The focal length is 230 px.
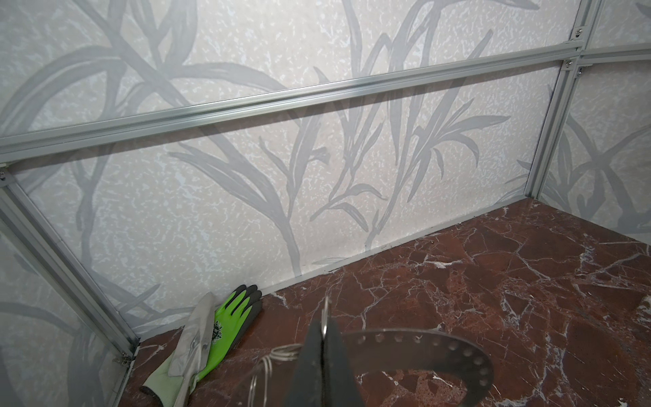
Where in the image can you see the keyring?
(422, 343)

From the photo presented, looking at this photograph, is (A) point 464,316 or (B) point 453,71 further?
(B) point 453,71

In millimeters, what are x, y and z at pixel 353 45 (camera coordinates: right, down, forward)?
(55, -280, 435)

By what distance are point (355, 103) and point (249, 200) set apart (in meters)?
0.29

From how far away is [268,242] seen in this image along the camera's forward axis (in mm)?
537

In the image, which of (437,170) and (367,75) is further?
(437,170)

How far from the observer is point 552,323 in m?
0.40

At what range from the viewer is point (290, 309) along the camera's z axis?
496 millimetres

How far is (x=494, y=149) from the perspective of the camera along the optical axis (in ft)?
2.18

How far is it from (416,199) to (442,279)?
214mm

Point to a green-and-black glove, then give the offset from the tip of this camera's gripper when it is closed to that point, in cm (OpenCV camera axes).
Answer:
(232, 317), offset (-19.0, 17.2, 38.0)

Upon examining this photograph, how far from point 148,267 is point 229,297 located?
17.0 centimetres

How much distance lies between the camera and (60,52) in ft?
1.03

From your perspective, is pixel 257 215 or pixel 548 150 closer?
pixel 257 215

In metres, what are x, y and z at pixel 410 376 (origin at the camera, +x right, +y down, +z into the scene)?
(0.137, 0.257, 0.361)

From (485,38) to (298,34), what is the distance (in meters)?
0.43

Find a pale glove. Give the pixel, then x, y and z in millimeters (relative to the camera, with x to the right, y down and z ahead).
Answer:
(220, 347), at (-196, 254, 430)

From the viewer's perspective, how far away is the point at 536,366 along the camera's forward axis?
35.0 centimetres

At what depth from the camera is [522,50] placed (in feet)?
1.76

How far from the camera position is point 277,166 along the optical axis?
1.560ft
